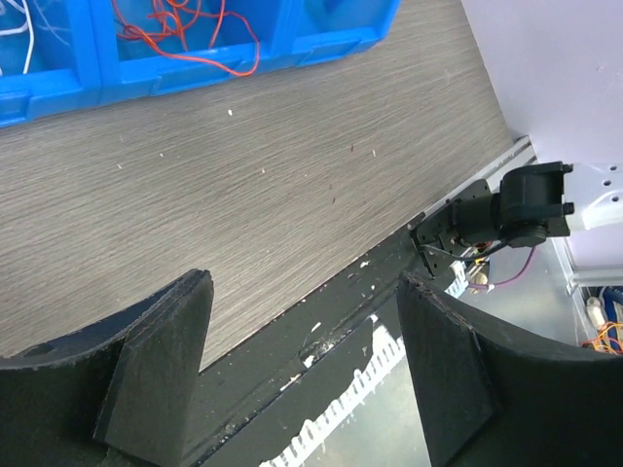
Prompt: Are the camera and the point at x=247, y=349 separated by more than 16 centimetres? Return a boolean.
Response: true

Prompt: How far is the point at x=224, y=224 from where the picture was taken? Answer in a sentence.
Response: The camera is 33.7 centimetres from the point at x=224, y=224.

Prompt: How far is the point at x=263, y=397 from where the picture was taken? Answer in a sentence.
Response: I'd say 33.6 centimetres.

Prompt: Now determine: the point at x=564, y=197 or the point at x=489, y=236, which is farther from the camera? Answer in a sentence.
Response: The point at x=489, y=236 sits farther back.

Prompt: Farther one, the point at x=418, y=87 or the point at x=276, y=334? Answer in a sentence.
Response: The point at x=418, y=87 sits farther back.

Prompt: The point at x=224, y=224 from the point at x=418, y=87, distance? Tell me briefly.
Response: Estimated: 35.9 centimetres.

